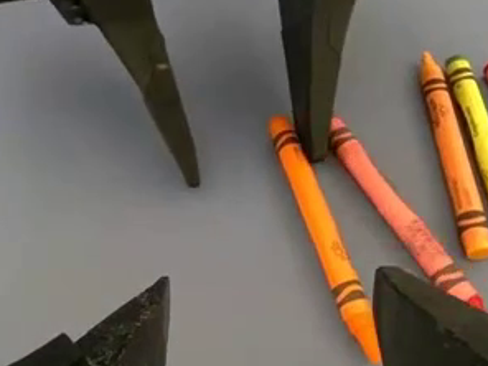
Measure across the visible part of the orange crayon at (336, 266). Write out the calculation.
Real size ~ 9.1 cm
Edge pixels: (272, 118), (378, 362)
Size in pixels = sqrt((378 - 272)**2 + (362 - 118)**2) = 266 px
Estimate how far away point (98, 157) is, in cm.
19.6
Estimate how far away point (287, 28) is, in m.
0.195
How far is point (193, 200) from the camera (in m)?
0.185
